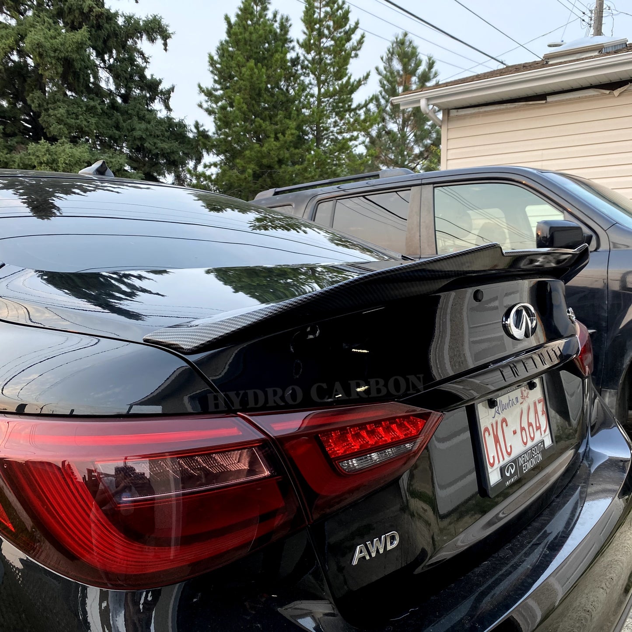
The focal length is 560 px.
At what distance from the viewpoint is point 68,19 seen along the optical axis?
22.5 m

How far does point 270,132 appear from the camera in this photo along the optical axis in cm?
2250

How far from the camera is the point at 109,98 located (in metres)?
23.5

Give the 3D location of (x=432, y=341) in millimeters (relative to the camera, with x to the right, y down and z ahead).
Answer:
(225, 49, 1075)

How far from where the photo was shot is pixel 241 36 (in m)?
23.2

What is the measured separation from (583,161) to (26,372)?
903cm

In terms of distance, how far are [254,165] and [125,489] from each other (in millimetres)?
22426

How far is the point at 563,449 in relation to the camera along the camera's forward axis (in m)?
1.53

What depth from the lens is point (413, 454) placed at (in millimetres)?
1016

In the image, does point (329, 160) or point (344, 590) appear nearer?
point (344, 590)

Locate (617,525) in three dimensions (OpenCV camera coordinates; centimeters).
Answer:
(78, 54, 144)

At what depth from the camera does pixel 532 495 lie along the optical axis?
1.34 meters

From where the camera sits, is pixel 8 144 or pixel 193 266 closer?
pixel 193 266

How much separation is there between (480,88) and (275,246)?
26.2 ft

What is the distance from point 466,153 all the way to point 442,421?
9008 millimetres

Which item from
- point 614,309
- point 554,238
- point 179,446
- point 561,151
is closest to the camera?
point 179,446

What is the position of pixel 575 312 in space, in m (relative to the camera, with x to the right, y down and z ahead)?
(1.48, -0.02, 3.19)

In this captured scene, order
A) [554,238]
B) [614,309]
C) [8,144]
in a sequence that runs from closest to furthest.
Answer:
[554,238], [614,309], [8,144]

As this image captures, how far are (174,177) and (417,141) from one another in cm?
1444

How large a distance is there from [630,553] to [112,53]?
88.7 feet

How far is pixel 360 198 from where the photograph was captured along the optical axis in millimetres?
4449

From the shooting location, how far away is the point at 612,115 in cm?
802
